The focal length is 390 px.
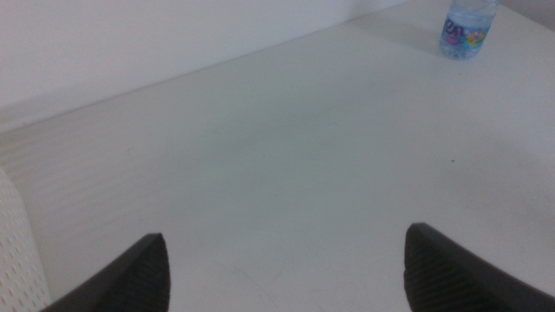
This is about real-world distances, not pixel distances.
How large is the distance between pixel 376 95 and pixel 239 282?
0.329m

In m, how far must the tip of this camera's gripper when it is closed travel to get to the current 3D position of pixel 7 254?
0.294

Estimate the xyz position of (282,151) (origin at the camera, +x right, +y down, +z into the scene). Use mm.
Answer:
(6, -6, 500)

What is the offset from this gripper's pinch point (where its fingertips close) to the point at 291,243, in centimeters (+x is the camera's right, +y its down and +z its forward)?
(1.1, 6.1, 29.1)

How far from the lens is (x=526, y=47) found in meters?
0.629

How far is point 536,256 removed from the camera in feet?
1.287

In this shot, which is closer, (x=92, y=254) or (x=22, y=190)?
(x=92, y=254)

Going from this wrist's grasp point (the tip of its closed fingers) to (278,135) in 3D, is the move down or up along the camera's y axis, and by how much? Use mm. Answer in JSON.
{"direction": "up", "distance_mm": 58}

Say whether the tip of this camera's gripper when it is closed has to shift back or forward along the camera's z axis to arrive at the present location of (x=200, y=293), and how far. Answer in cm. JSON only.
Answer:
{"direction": "forward", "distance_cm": 26.0}

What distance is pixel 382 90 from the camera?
57.1cm

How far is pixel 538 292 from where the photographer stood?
7.9cm

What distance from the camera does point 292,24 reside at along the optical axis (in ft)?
2.197

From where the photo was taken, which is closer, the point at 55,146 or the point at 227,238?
the point at 227,238

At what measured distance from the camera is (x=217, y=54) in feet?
2.089

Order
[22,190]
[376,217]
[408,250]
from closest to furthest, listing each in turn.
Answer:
[408,250] < [376,217] < [22,190]

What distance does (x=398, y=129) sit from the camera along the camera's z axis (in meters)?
0.517

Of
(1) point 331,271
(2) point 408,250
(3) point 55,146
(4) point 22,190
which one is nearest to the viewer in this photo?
(2) point 408,250

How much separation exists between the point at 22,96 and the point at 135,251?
53.8 cm

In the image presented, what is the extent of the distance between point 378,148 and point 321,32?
0.285 metres

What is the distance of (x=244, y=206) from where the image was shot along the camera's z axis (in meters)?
0.444

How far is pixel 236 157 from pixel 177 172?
2.92 inches

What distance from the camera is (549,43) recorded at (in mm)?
634

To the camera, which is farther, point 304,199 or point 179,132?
point 179,132

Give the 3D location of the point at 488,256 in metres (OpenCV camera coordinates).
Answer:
(0.211, 0.101, 0.395)

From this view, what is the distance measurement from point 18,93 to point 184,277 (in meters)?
0.352

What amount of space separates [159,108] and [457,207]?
409 millimetres

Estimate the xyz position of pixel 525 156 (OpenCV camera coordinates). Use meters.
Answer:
(0.301, 0.001, 0.479)
